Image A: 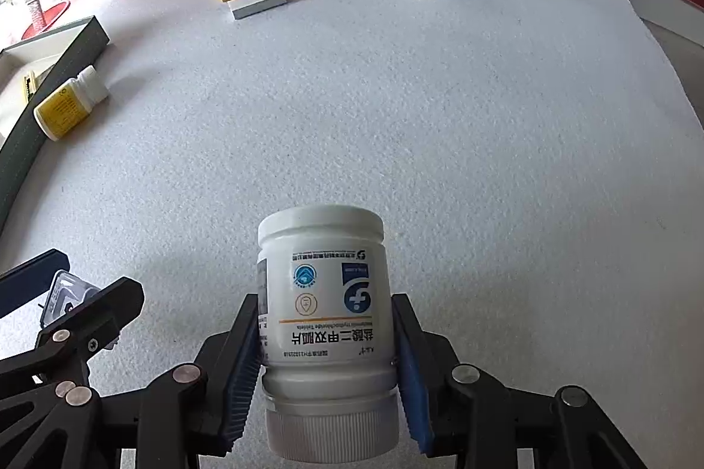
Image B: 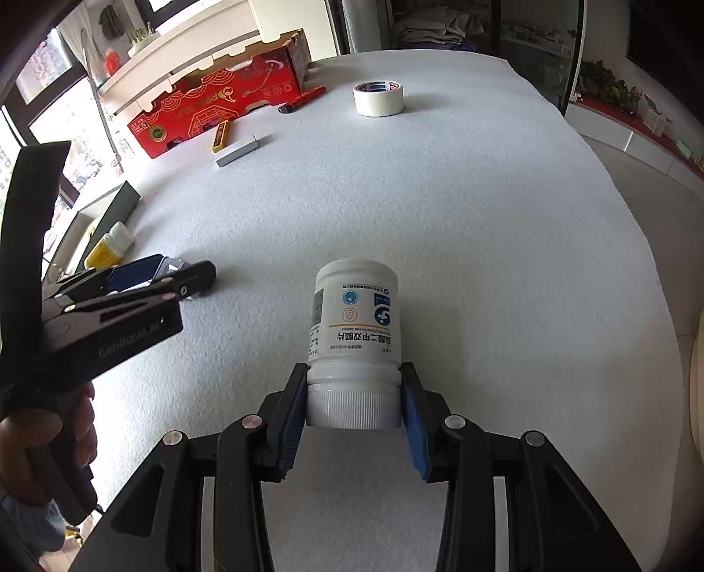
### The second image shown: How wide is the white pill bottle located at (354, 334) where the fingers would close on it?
~3.7 cm

